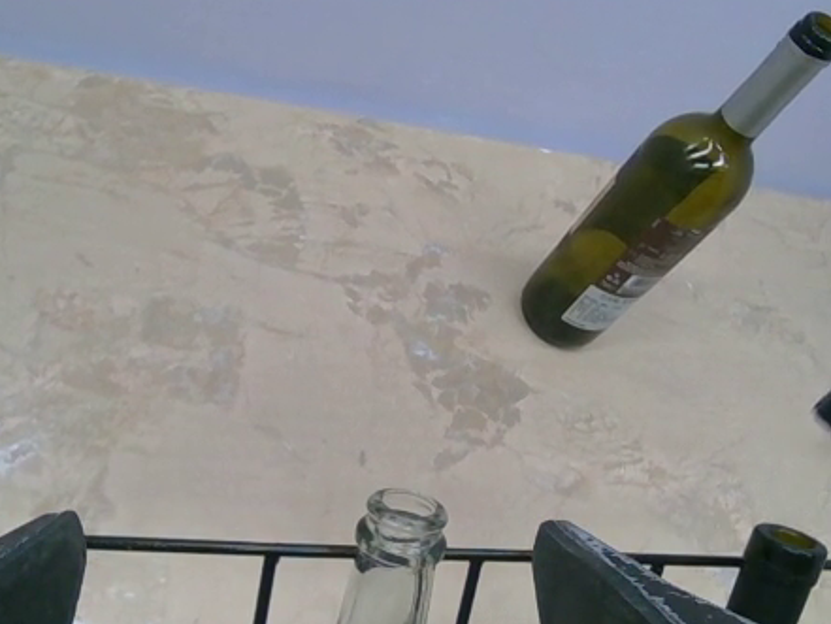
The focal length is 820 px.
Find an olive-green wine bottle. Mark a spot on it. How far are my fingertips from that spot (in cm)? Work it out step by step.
Where the fingertips would meet: pixel (307, 532), depth ≈ 14.8 cm
Olive-green wine bottle: pixel (651, 198), depth ≈ 53.0 cm
Forward = object depth − fingertip depth = 53.0 − 14.8 = 38.2 cm
Right of the fingertips ≈ 20.6 cm
Down from the fingertips ≈ -15.4 cm
Straight-line distance = √(forward² + right² + down²) = √(38.2² + 20.6² + (-15.4)²) = 46.1 cm
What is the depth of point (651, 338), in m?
0.71
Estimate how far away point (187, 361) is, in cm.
55.9
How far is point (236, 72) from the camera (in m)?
0.68
